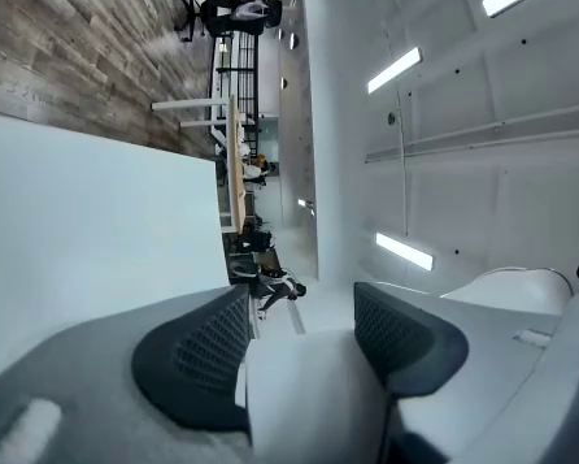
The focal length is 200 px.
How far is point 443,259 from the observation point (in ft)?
7.506

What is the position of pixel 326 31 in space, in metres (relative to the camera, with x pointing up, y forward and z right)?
(4.367, 2.881, 0.789)

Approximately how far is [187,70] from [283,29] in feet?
14.926

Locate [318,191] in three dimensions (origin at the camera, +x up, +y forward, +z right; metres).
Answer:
(0.799, 3.823, 0.586)

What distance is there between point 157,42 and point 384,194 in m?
3.921

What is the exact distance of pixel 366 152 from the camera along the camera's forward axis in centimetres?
374.7

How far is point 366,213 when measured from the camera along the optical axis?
4.067m

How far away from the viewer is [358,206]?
4032 millimetres

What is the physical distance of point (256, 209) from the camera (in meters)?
5.840

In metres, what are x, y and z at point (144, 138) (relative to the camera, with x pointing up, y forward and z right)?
(0.644, 1.165, -1.096)

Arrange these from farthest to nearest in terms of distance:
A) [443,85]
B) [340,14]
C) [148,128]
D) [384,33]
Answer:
[340,14]
[384,33]
[443,85]
[148,128]

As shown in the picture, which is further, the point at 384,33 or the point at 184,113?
the point at 384,33

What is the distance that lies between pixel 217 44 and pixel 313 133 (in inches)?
107.56

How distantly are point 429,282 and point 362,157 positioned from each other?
2710 mm

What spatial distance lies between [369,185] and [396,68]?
2428 millimetres

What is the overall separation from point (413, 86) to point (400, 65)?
0.957 metres

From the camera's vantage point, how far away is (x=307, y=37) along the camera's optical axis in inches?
113.72

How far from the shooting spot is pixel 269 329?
10.512 ft

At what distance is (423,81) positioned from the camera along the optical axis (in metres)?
2.013

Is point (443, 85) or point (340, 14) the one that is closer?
point (443, 85)

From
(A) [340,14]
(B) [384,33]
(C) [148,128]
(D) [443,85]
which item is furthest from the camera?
(A) [340,14]

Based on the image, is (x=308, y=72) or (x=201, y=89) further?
(x=308, y=72)

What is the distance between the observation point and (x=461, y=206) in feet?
6.302
